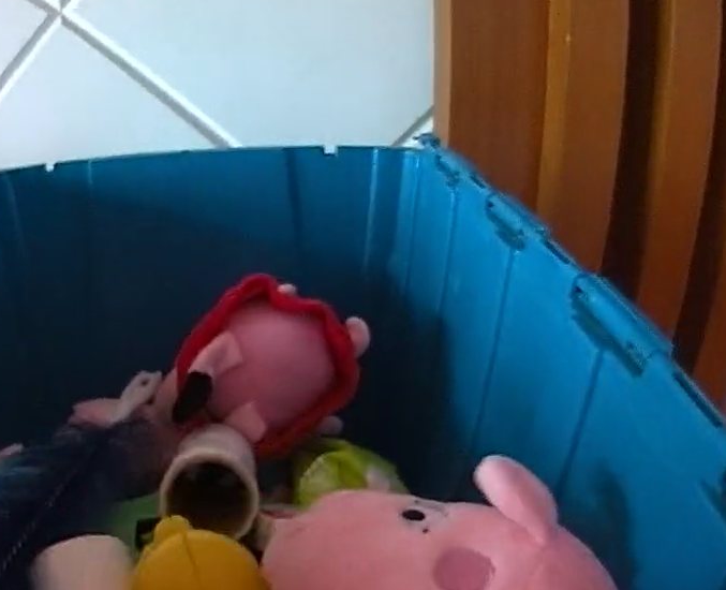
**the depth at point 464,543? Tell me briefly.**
Looks like 17.9 cm.

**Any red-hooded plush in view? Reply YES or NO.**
YES

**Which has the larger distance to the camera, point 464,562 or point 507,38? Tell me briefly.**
Probably point 507,38.

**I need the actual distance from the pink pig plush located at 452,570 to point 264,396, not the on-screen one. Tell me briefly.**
About 21.0 cm apart.

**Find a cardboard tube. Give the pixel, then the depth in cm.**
210,489, 28.2 cm

